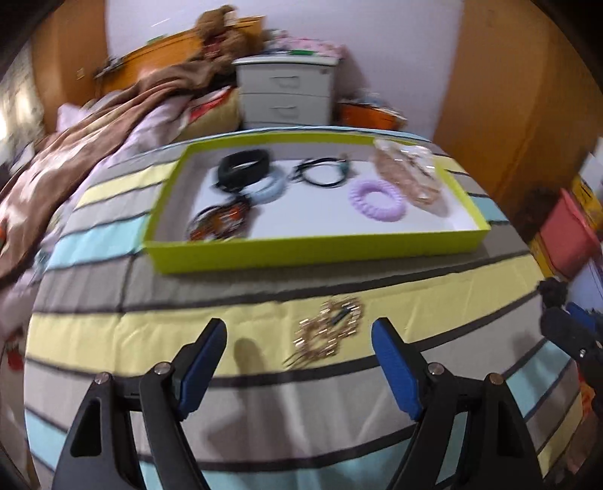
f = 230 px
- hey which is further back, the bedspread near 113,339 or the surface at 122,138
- It's the surface at 122,138.
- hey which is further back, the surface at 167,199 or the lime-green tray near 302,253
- It's the surface at 167,199.
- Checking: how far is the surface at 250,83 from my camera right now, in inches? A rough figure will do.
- Close to 29 inches.
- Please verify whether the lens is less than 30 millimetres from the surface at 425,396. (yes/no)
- No.
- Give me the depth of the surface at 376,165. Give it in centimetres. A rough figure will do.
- Approximately 23 centimetres.
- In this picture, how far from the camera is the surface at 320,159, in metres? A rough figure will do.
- I'd estimate 0.24 metres.
